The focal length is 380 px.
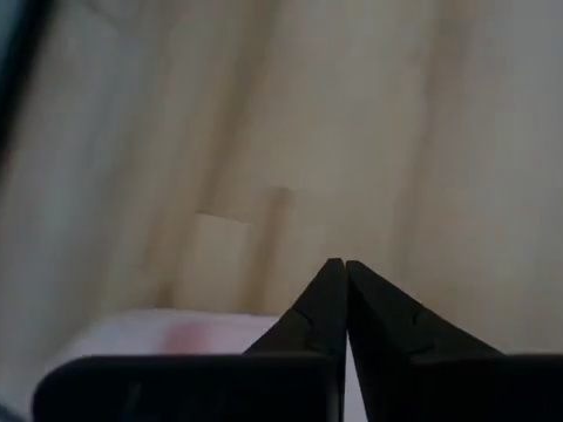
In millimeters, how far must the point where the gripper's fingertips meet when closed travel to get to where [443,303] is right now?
104

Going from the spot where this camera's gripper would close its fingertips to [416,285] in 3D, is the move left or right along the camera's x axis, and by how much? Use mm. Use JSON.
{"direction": "right", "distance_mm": 52}

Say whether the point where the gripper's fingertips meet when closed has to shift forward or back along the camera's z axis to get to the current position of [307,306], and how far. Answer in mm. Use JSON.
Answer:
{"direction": "back", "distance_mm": 34}

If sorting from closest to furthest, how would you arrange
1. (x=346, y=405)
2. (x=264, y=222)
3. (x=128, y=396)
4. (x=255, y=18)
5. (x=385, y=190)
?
(x=128, y=396) → (x=346, y=405) → (x=385, y=190) → (x=264, y=222) → (x=255, y=18)

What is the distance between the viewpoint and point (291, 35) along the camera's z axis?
260 millimetres

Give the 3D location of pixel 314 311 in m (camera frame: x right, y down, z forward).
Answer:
(0.006, 0.019, 0.072)

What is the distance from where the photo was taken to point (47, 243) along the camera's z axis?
323 mm

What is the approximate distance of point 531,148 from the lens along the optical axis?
18.2 cm

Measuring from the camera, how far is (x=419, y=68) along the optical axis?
0.216 metres

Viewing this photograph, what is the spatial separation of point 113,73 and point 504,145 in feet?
1.006

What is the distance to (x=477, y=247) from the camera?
0.184 metres

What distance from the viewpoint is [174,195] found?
0.276 metres

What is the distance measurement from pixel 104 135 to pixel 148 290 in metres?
0.138

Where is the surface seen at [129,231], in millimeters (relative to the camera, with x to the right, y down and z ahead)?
(-111, 15, 287)

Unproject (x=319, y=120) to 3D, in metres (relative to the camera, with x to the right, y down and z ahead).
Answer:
(0.024, -0.057, 0.237)

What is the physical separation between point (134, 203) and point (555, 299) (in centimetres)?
27.1

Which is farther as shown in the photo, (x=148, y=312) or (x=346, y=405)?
(x=148, y=312)

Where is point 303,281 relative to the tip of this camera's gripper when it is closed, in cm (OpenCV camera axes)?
(-0.5, 2.1, 11.2)

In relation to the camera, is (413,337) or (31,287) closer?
(413,337)

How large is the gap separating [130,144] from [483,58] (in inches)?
9.97

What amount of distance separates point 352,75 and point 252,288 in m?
0.146

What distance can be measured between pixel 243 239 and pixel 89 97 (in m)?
0.205

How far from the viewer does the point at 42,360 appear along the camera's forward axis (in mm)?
298

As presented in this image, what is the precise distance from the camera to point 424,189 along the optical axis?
0.660 ft

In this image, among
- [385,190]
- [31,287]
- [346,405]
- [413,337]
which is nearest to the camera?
[413,337]

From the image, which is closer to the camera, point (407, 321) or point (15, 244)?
point (407, 321)

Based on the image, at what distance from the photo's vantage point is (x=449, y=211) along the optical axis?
193 millimetres
